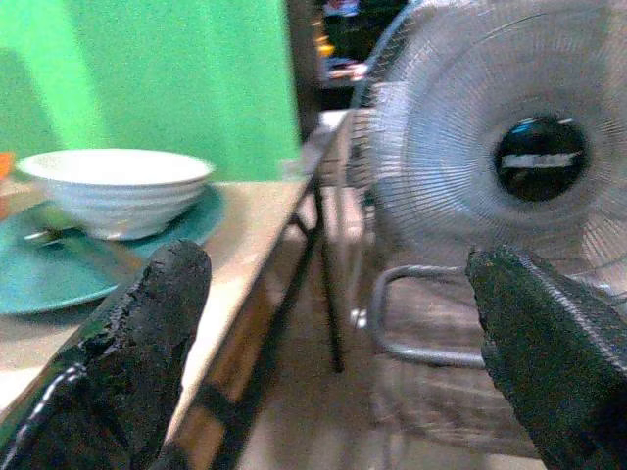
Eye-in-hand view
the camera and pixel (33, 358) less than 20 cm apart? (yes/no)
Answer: no
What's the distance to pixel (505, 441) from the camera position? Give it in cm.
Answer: 47.4
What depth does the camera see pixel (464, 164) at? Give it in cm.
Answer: 43.9
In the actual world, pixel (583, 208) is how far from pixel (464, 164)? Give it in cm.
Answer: 13.3
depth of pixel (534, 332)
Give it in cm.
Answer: 7.2
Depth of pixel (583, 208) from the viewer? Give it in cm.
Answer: 42.5
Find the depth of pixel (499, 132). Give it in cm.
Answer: 41.3
